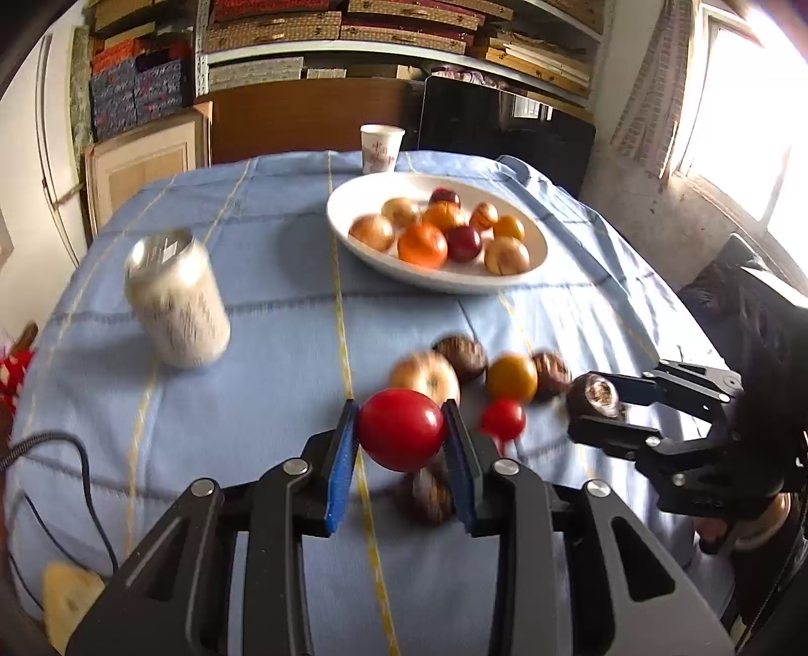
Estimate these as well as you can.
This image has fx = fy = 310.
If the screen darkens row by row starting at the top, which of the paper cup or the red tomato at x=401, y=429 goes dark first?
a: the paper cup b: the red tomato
a: the paper cup

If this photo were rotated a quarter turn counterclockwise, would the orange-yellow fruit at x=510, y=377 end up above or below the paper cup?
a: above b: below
a: above

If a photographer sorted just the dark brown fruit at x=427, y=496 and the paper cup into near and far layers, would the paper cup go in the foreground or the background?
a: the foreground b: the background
b: the background

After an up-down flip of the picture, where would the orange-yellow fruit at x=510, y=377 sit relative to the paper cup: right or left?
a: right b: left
a: right

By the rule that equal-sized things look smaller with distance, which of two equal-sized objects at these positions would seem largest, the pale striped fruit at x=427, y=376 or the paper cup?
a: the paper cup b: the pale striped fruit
b: the pale striped fruit

